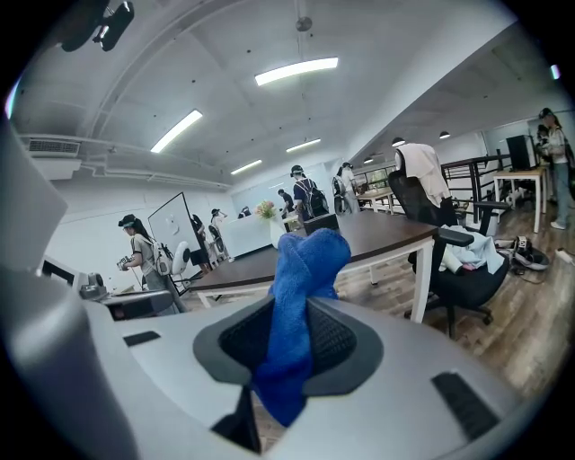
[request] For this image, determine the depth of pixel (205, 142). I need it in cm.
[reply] 340.8 centimeters
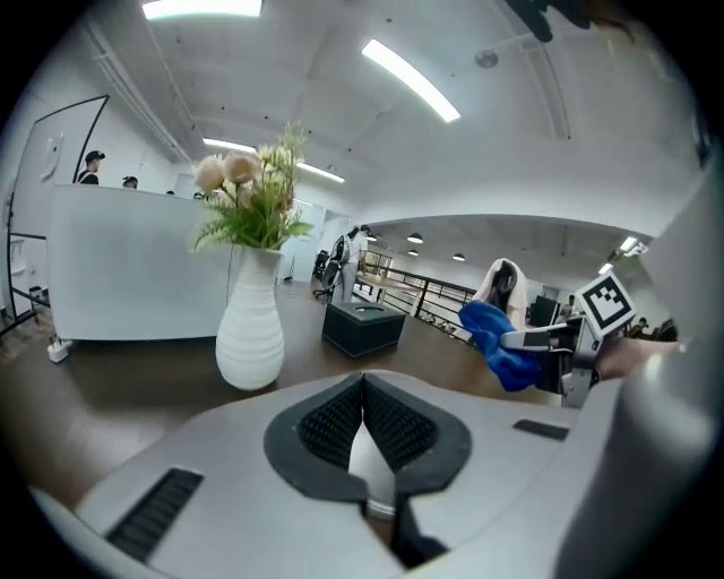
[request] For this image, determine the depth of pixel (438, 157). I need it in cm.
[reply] 276.3 centimeters
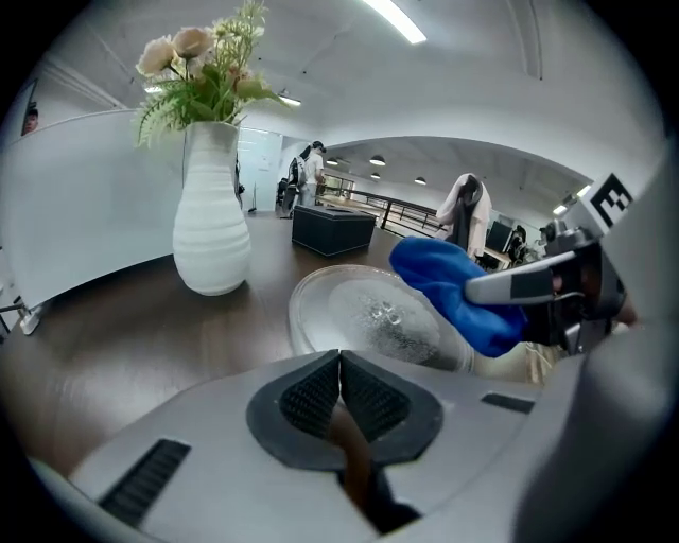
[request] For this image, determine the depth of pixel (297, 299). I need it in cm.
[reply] 20.1 centimeters
